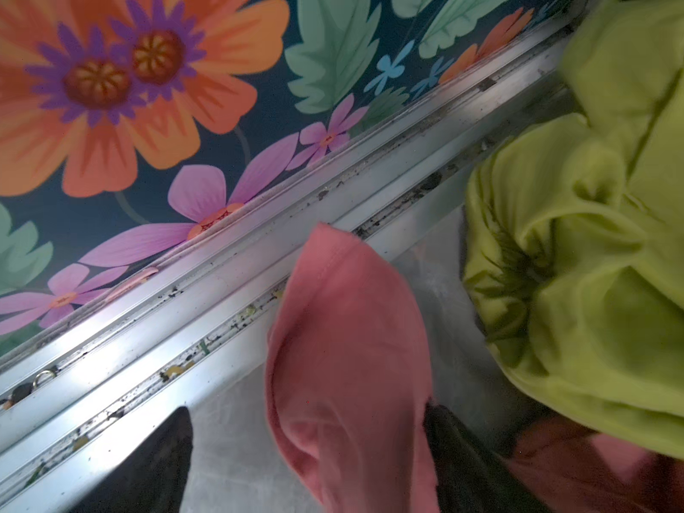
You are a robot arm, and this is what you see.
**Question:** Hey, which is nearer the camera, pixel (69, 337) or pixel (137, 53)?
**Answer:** pixel (137, 53)

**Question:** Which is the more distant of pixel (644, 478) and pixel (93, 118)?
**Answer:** pixel (644, 478)

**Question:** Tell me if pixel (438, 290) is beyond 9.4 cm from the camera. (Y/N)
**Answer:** Y

